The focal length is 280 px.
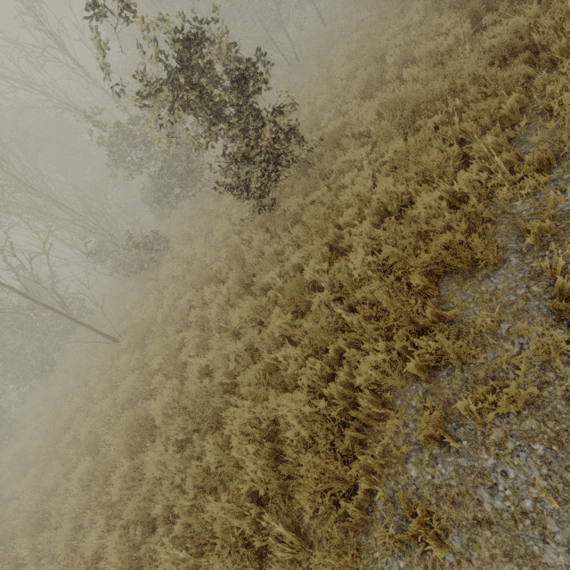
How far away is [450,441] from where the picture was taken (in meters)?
2.46

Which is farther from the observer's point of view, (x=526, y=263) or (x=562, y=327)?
(x=526, y=263)

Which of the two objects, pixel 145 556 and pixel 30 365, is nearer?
pixel 145 556

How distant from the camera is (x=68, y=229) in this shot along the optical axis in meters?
13.7

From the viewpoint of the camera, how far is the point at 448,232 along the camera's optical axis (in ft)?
10.1

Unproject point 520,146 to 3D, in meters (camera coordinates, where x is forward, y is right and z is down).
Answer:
(3.94, 3.26, -1.92)

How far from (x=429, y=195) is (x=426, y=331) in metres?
2.27

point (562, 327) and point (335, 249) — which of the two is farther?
point (335, 249)

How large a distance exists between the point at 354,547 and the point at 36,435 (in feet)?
47.5

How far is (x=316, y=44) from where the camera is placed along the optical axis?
18.4m

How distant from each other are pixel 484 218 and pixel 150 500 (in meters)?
6.59

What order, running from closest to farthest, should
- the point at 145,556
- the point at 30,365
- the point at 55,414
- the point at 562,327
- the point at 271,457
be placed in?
the point at 562,327, the point at 271,457, the point at 145,556, the point at 55,414, the point at 30,365

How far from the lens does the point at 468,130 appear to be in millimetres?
4469

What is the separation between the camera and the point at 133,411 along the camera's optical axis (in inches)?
253

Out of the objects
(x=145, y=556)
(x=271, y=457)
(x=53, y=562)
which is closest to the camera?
(x=271, y=457)

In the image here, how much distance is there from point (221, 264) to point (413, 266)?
221 inches

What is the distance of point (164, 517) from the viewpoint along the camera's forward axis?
4.60 m

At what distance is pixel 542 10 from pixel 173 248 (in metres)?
13.5

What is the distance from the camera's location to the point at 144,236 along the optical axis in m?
14.2

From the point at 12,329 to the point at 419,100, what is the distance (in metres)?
18.8

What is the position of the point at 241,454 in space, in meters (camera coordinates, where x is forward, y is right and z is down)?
(3.98, -0.60, 2.37)

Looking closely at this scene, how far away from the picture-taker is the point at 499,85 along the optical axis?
4910 mm

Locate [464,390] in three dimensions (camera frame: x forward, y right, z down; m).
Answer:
(2.73, 1.72, 1.01)
